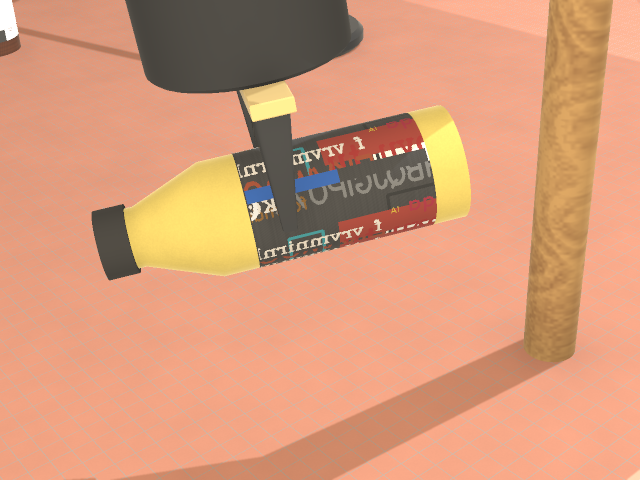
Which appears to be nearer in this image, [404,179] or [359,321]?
[404,179]

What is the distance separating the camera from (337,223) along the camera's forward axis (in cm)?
38.5

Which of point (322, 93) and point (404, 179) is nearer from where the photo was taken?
point (404, 179)

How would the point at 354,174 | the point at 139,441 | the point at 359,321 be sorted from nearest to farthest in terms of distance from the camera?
the point at 354,174 → the point at 139,441 → the point at 359,321

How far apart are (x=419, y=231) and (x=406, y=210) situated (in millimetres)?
256

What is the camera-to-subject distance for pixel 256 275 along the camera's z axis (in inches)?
23.66

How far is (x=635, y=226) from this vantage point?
635 millimetres

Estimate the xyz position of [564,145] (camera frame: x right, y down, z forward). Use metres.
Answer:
(0.116, -0.045, 0.447)

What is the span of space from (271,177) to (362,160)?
4.7 centimetres

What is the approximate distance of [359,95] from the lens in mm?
876

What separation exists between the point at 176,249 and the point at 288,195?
0.179 feet

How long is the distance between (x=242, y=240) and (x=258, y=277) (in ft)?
0.72

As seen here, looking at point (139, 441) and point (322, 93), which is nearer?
point (139, 441)

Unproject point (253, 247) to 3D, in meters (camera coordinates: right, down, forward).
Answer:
(-0.027, 0.003, 0.382)

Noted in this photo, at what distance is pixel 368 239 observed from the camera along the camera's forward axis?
0.40 metres

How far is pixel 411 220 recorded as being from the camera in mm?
394

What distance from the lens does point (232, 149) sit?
779mm

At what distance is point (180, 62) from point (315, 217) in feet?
0.28

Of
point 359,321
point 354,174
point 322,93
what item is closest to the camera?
point 354,174

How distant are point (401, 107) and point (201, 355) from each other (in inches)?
15.45

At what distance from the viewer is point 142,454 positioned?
1.504 feet

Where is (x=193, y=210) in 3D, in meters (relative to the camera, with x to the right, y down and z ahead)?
(-0.051, -0.012, 0.377)

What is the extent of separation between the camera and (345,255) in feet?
2.03
